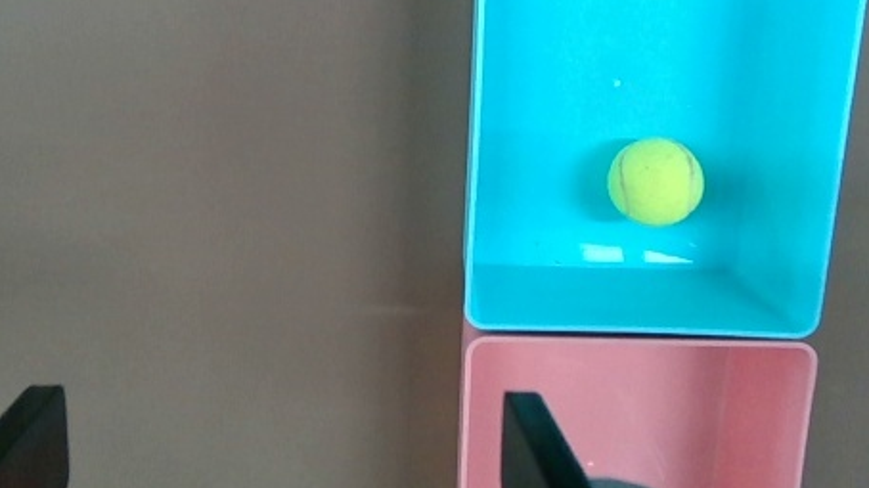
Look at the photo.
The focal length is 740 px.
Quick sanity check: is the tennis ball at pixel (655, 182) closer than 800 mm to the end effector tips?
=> Yes.
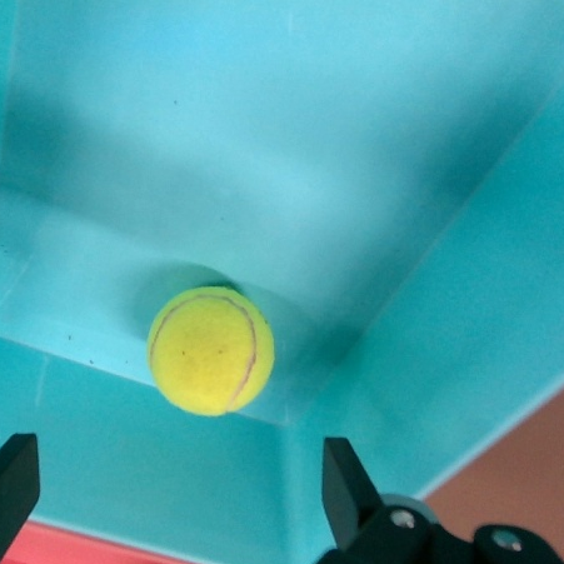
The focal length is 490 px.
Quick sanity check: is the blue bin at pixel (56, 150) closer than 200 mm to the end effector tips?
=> Yes.
